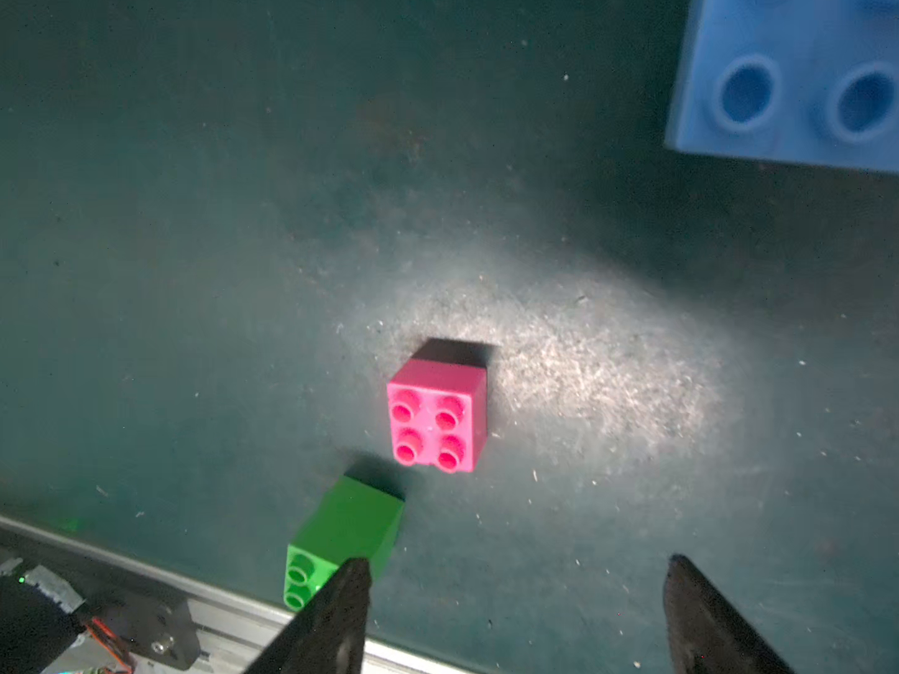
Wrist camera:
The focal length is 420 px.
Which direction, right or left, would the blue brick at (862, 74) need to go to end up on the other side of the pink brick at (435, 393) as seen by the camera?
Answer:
Left.
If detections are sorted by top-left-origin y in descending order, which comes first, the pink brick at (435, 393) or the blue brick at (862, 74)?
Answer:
The pink brick.
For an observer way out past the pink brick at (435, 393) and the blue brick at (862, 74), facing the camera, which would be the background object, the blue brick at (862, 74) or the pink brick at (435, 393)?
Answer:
The blue brick.
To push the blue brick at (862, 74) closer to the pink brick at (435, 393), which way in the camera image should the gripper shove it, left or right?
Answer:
Left.
